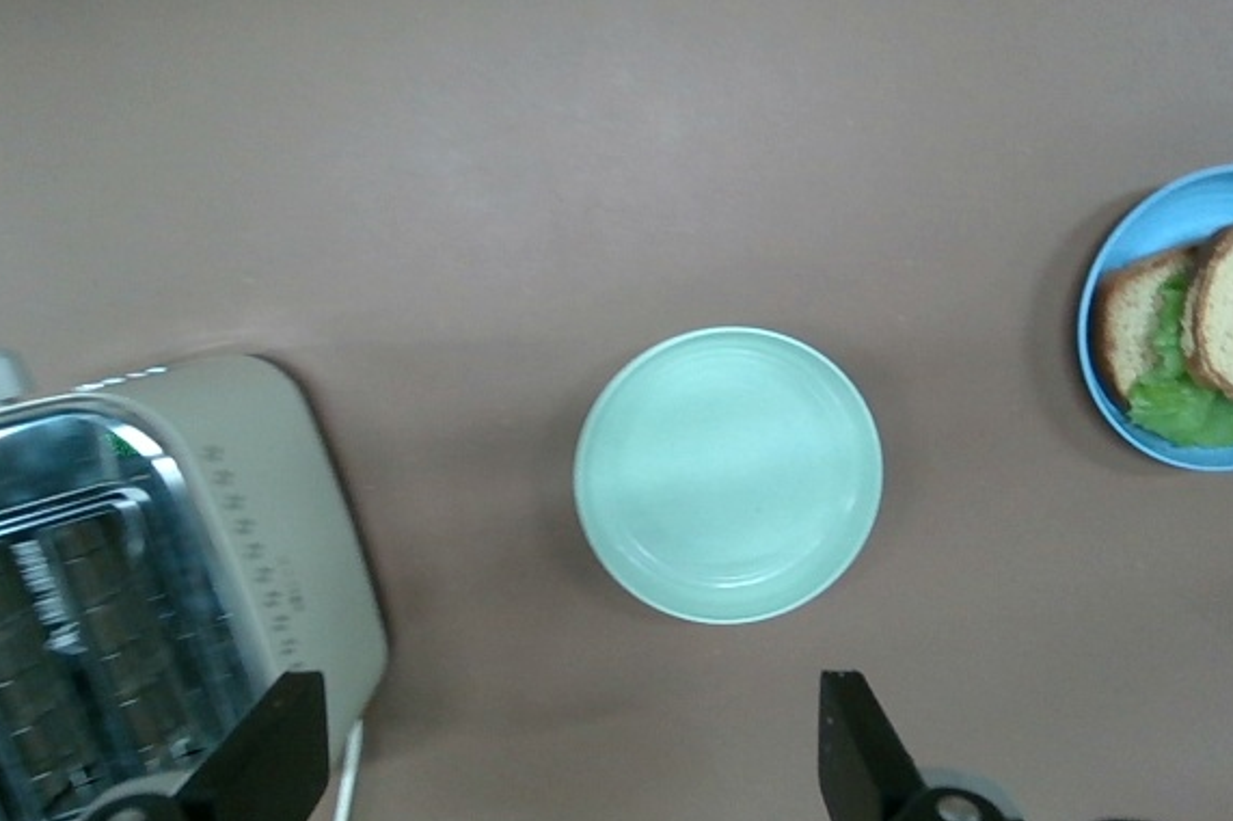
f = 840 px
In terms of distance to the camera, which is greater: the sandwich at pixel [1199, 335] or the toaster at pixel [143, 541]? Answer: The sandwich.
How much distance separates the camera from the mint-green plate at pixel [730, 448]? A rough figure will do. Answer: 0.56 m.
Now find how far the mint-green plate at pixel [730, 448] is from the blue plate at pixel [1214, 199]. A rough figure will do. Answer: 0.35 m.
